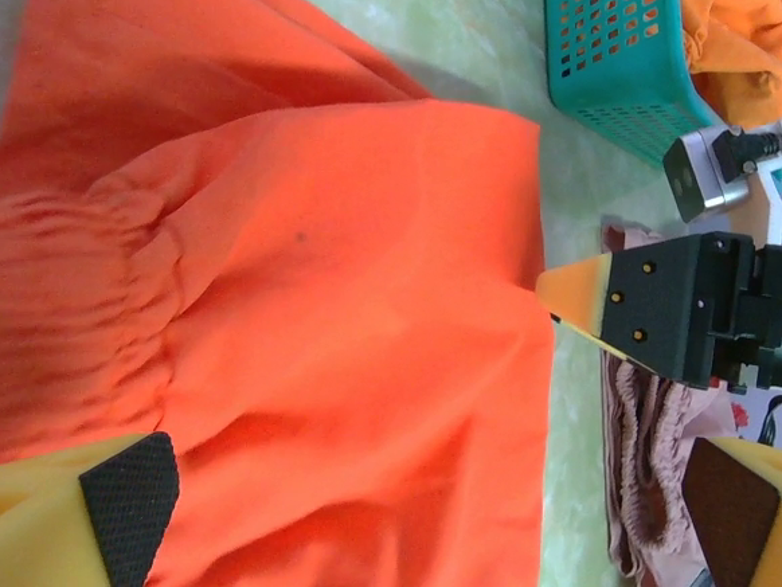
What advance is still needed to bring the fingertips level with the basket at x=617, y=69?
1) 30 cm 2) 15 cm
1) 30 cm
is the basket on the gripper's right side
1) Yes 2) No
1) Yes
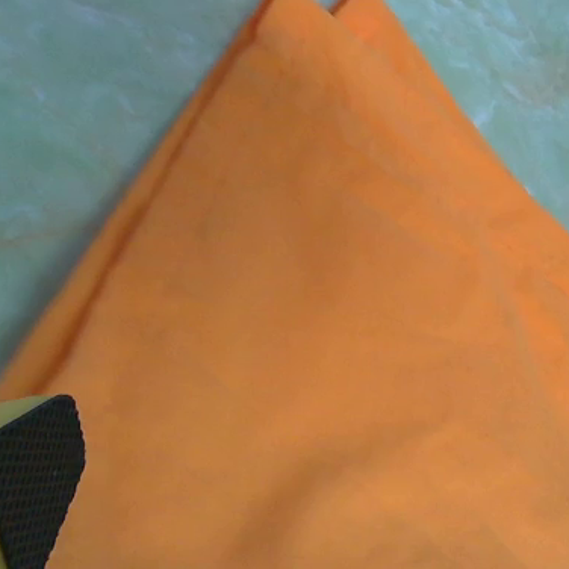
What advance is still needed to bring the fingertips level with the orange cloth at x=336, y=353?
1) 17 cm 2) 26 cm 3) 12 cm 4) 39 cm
3) 12 cm
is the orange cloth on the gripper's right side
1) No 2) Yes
1) No
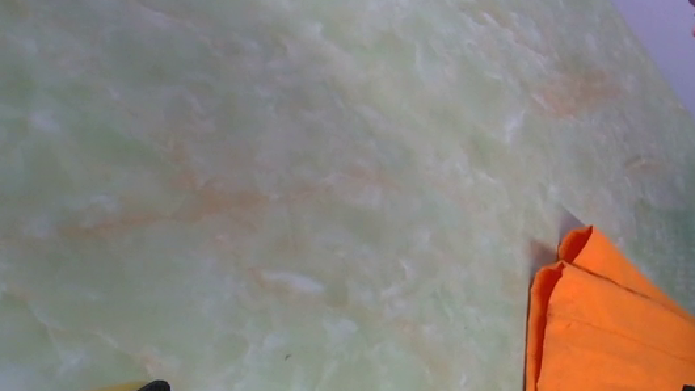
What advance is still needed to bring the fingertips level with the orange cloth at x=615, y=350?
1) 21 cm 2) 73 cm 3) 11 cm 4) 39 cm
1) 21 cm
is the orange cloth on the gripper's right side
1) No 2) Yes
2) Yes
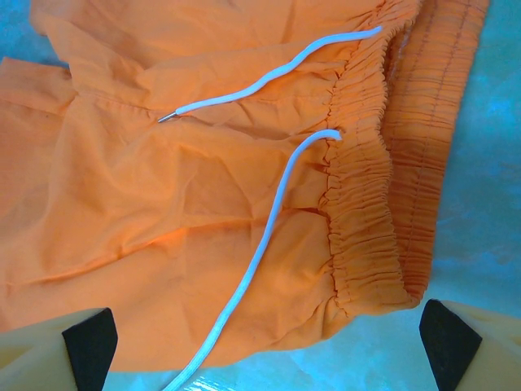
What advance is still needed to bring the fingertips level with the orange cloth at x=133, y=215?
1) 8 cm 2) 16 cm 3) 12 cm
2) 16 cm
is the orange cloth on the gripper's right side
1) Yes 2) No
2) No
